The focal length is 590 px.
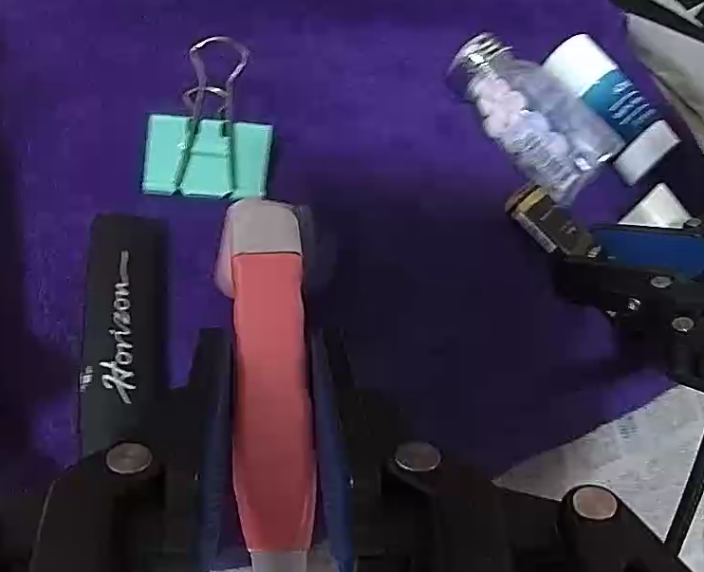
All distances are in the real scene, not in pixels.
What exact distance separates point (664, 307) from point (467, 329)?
0.232 ft

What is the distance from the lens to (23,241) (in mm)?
166

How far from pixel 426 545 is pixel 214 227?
0.143m

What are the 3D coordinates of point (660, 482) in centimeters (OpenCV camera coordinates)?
(13.0, 8.5, 21.0)

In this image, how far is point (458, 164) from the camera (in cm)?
24.0

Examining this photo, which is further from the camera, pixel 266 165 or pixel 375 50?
pixel 375 50

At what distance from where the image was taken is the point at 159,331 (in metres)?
0.165

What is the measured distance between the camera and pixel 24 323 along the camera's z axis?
15.5 centimetres

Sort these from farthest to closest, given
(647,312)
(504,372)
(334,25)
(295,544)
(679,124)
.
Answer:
(679,124), (334,25), (504,372), (647,312), (295,544)

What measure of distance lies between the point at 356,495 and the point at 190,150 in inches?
5.46

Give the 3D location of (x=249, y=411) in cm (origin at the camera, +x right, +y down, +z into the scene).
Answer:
(-2.0, 2.6, 11.6)

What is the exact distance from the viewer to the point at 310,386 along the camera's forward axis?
12.1 cm

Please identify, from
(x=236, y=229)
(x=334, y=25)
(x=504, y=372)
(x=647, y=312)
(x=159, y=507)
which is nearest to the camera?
(x=159, y=507)

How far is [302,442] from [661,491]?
0.582ft

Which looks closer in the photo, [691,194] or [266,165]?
[266,165]

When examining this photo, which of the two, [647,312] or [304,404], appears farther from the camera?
[647,312]

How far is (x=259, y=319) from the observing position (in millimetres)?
124

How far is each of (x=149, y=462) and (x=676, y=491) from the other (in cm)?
22.3

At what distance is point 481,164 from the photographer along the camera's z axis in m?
0.245

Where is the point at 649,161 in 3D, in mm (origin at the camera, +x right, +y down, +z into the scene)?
(144, -53, 249)

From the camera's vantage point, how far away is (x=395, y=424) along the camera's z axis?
0.096 meters

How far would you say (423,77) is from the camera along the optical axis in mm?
259

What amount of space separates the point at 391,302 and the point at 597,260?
0.083 meters
